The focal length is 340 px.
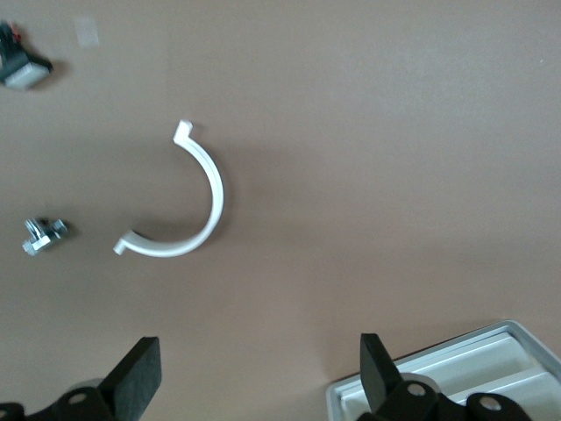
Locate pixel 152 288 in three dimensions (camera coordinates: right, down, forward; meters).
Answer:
(-0.184, 0.105, 0.475)

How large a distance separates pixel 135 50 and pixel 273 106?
16.9 cm

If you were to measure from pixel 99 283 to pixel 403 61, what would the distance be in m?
0.486

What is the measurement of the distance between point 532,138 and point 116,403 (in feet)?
1.557

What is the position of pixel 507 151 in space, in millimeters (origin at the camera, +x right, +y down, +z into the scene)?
(268, -75, 401)

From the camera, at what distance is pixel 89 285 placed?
1.564 ft

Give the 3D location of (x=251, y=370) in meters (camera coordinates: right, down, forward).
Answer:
(-0.048, 0.235, 0.510)

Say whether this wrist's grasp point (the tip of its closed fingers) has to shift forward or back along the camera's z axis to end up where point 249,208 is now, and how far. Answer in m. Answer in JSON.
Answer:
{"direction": "forward", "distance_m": 0.270}

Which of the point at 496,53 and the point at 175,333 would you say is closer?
the point at 496,53

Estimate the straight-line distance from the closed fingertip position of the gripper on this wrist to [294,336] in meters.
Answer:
0.345

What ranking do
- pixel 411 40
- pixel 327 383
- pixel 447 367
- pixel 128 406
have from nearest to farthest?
pixel 128 406 < pixel 411 40 < pixel 447 367 < pixel 327 383

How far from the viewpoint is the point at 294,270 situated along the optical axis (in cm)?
45.8

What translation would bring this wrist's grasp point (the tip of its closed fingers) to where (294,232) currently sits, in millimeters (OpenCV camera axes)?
(24, -38, 278)

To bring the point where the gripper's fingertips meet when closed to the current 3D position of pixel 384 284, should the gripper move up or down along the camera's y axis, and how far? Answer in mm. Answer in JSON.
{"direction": "down", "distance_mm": 33}

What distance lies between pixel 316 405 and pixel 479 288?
300mm

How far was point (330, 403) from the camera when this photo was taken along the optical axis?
1.568ft

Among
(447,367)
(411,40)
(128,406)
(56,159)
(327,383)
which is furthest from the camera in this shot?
(327,383)

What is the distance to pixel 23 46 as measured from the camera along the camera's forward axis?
0.386 m

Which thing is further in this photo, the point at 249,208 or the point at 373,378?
the point at 249,208

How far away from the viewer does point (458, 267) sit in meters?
0.447

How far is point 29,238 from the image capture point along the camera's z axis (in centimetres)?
45.8

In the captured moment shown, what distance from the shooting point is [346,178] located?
41.8 centimetres

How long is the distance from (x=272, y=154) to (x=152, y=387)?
310mm

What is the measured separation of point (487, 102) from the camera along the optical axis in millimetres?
386

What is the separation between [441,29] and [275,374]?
502mm

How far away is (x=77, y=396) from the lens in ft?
0.338

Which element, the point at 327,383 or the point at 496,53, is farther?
the point at 327,383
